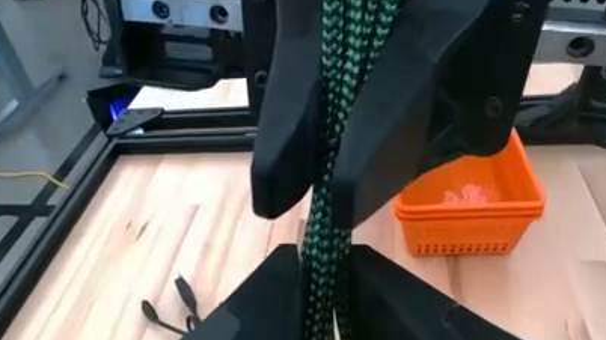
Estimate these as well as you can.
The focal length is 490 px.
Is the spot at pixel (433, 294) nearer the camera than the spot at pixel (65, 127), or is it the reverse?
the spot at pixel (433, 294)

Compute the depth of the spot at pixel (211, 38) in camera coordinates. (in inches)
6.7in

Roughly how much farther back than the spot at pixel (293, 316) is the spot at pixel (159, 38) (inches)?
3.9in

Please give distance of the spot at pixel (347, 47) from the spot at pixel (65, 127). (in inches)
105.5in

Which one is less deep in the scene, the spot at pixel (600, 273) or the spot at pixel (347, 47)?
the spot at pixel (347, 47)

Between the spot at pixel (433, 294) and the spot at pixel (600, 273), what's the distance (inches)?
15.6in

